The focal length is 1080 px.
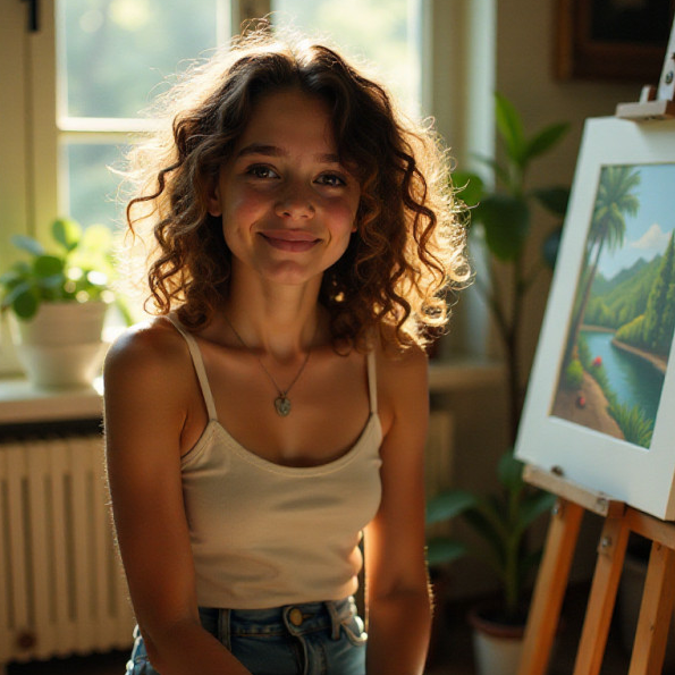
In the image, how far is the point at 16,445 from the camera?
2445 millimetres

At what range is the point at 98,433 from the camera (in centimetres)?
260

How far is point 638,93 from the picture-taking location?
3.12 metres

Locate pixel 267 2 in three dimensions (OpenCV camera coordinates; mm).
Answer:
(-177, -838, 2746)

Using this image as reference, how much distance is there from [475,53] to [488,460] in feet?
3.65

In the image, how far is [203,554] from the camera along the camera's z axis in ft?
4.77

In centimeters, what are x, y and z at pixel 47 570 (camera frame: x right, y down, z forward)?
(-68, 54, 248)

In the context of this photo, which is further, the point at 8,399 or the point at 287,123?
the point at 8,399

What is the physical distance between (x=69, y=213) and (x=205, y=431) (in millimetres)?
1401

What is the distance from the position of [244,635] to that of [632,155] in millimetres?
1116

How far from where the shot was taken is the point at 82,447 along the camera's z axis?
2486 millimetres

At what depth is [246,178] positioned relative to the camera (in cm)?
147

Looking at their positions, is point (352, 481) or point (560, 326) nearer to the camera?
point (352, 481)

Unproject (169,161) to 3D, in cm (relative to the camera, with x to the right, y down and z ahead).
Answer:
(-24, -25, 157)

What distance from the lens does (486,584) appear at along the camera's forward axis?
3.11 metres

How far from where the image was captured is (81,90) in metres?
2.65

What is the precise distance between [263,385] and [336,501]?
0.65ft

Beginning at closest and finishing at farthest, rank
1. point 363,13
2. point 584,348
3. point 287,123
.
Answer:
point 287,123
point 584,348
point 363,13

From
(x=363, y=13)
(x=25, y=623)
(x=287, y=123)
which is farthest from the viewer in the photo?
(x=363, y=13)

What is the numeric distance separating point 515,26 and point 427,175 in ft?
4.55

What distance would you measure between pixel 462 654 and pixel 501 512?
39cm

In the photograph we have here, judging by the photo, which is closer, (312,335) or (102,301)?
(312,335)

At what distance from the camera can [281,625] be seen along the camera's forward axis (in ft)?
4.76
